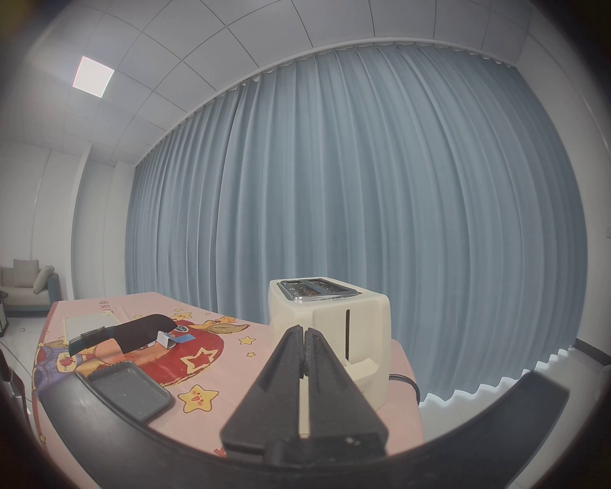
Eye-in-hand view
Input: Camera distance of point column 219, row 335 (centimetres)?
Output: 37.1
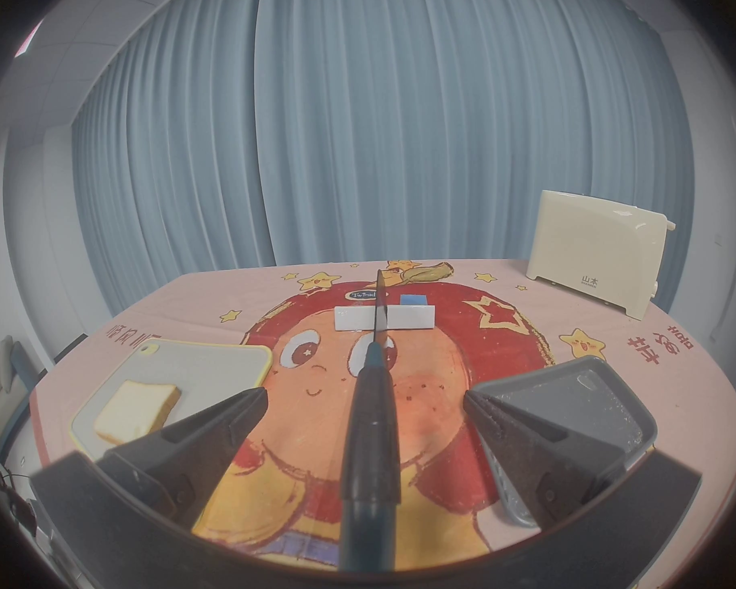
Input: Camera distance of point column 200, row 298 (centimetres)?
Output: 36.3
